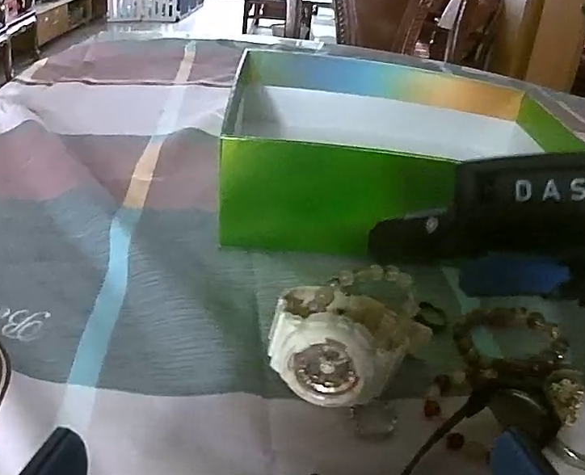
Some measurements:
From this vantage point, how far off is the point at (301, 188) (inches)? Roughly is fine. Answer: In camera coordinates, the point at (301, 188) has a depth of 11 inches.
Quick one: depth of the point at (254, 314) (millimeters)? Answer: The depth of the point at (254, 314) is 255 millimeters.
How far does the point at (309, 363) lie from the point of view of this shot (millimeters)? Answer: The point at (309, 363) has a depth from the camera of 204 millimeters.
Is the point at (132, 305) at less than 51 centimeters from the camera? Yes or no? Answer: Yes
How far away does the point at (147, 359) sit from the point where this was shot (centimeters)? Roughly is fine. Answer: The range from the camera to the point at (147, 359) is 22 centimeters.
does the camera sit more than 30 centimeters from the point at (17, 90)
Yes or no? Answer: Yes
